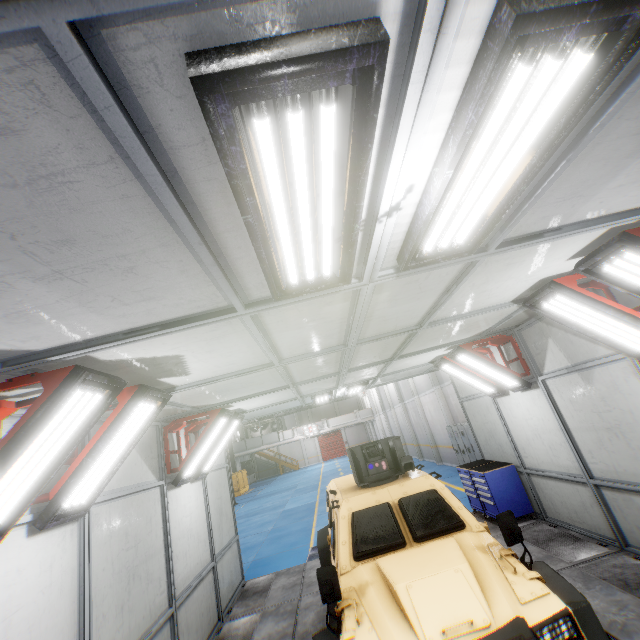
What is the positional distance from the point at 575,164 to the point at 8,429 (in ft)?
17.3

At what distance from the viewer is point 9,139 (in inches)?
40.9

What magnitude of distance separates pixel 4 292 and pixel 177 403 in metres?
3.95

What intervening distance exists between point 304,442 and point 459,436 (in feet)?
128

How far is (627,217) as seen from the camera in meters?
2.79

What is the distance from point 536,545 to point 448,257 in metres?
6.95

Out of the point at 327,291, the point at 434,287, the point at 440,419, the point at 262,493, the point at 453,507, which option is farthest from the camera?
the point at 262,493

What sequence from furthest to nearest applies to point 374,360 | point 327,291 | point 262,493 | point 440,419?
point 262,493 → point 440,419 → point 374,360 → point 327,291

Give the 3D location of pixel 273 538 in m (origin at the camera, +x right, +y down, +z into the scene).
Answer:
(-1.87, 8.79, 12.87)

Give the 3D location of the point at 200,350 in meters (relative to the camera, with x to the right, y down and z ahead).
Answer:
(-1.22, 0.31, 3.28)

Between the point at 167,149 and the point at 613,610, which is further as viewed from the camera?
the point at 613,610

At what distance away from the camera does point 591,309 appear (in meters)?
4.00

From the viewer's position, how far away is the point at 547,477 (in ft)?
22.4

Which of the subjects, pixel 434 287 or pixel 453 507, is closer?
pixel 434 287

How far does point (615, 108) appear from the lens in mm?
1527

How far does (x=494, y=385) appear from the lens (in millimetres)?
7477

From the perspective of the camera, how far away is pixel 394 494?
4.28 meters

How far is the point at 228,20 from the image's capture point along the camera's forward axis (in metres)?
0.90

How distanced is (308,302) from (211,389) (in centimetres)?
294

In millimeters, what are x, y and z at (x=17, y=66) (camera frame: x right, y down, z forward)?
(-830, -696, 878)

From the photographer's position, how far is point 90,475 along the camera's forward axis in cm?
346

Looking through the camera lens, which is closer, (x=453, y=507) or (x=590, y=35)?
(x=590, y=35)

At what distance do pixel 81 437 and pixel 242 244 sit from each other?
2.63 m
